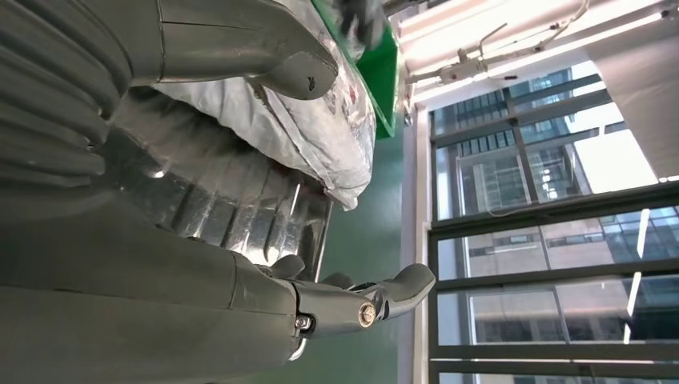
* **the point at x=270, y=180 observed depth:** 0.293 m
* **farther target (the point at x=218, y=134, the point at x=303, y=195):** The point at x=303, y=195
* **the point at x=158, y=98 distance from lens:** 0.216 m
* **camera-to-point at x=234, y=170 distance:** 0.260 m
* **more distant of the point at x=263, y=159 / the point at x=145, y=102:** The point at x=263, y=159
* **straight-line distance the point at x=263, y=159 to the point at x=145, y=102:** 0.104 m
